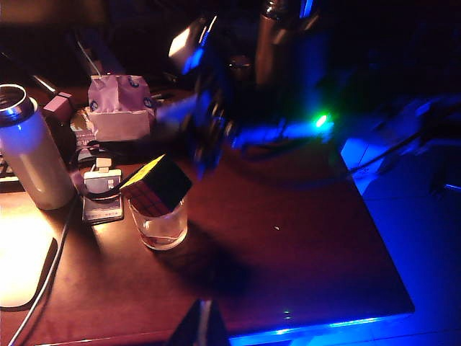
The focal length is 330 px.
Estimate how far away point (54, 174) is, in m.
0.491
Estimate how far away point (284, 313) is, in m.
0.453
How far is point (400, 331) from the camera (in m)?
1.173
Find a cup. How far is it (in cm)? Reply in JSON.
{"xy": [162, 232], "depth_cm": 46.0}
